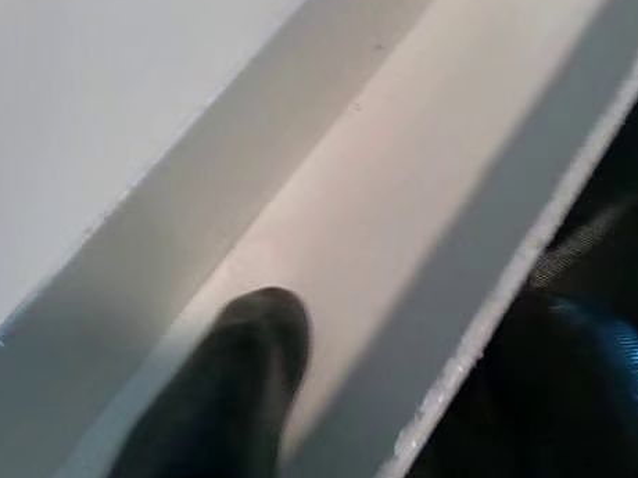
Query: Compute the depth of the surface at x=590, y=27 in camera coordinates. Roughly is fine.
Result: Roughly 13 cm
Query: distance camera the surface at x=260, y=179
Roughly is fine.
Result: Roughly 12 cm
Query: Distance of the surface at x=348, y=148 from the lens? Roughly is fine.
Result: Roughly 13 cm
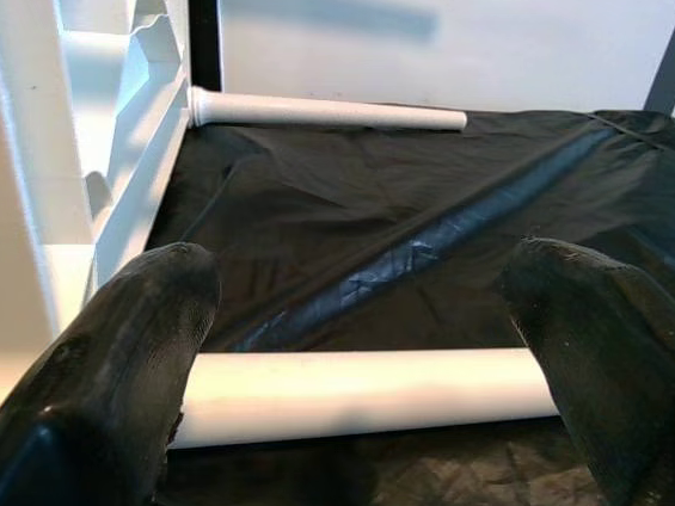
Query: Compute the depth of the surface at x=212, y=224 in camera coordinates. Roughly is fine.
Result: Roughly 37 cm
Query: distance camera the surface at x=280, y=152
Roughly is fine.
Result: Roughly 52 cm
Query: Distance of the surface at x=7, y=267 from the lens? Roughly is fine.
Result: Roughly 15 cm
